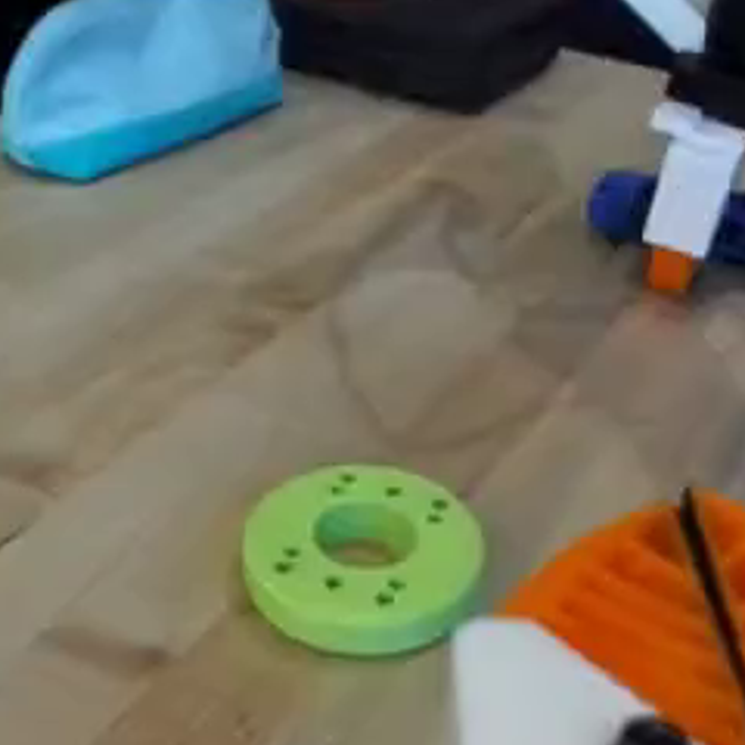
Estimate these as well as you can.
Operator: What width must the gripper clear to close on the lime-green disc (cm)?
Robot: 8.5 cm
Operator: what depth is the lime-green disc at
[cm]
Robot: 43.2 cm
